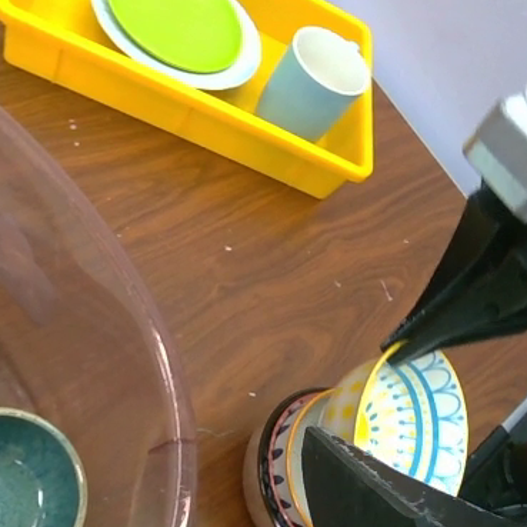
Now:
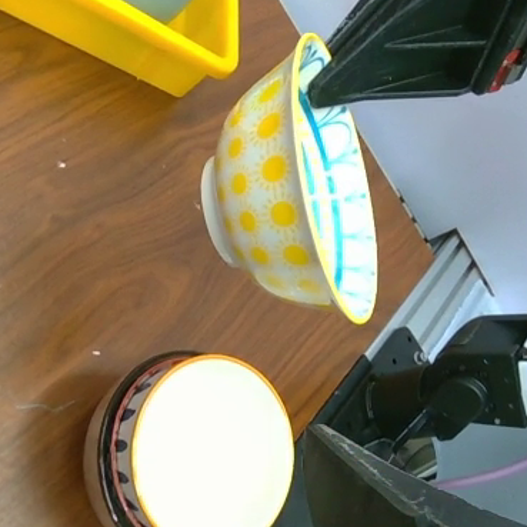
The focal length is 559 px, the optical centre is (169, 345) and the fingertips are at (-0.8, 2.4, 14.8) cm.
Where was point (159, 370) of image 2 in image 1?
[306, 399]
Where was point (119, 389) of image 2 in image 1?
[274, 412]
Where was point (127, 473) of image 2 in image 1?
[283, 475]
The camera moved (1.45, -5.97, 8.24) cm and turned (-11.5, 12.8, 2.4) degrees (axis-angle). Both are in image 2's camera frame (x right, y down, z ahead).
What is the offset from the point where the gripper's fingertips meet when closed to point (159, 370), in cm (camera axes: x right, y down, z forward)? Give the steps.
In image 1: (306, 399)
Lens distortion: small
Without the rotation = (306, 399) rotated by (11.5, -12.8, -2.4) degrees = (178, 283)
Shift in y = 283 - 370 = -87 px
Pixels from centre = 283 - 345 = -62 px
Depth = (focal length · move down - pixels from centre · move ahead) / shift = (559 · (-5.97) - (-62) · 8.24) / (-87) = (-3337.23 - (-510.88)) / (-87) = -2826.35 / (-87) = 32.5 cm
Right of the camera = (x - centre x) · depth / focal length = (159 - 169) · 32.5 / 559 = -0.6 cm
Down from the camera = (y - centre y) · depth / focal length = (370 - 345) · 32.5 / 559 = 1.5 cm
Offset = (right, down, depth) - fingertips = (-0.6, 1.5, 32.5) - (-0.8, 2.4, 14.8) = (0.2, -0.9, 17.7) cm
Would the fingertips close on that exact spot? no
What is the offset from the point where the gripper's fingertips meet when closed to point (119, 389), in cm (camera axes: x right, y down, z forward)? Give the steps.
In image 1: (274, 412)
Lens distortion: small
Without the rotation = (274, 412) rotated by (11.5, -12.8, -2.4) degrees = (148, 297)
Shift in y = 297 - 389 = -92 px
Pixels from centre = 297 - 345 = -48 px
Depth = (focal length · move down - pixels from centre · move ahead) / shift = (559 · (-5.97) - (-48) · 8.24) / (-92) = (-3337.23 - (-395.52)) / (-92) = -2941.71 / (-92) = 32.0 cm
Right of the camera = (x - centre x) · depth / focal length = (119 - 169) · 32.0 / 559 = -2.9 cm
Down from the camera = (y - centre y) · depth / focal length = (389 - 345) · 32.0 / 559 = 2.5 cm
Offset = (right, down, depth) - fingertips = (-2.9, 2.5, 32.0) - (-0.8, 2.4, 14.8) = (-2.1, 0.1, 17.2) cm
Would the fingertips close on that exact spot? no
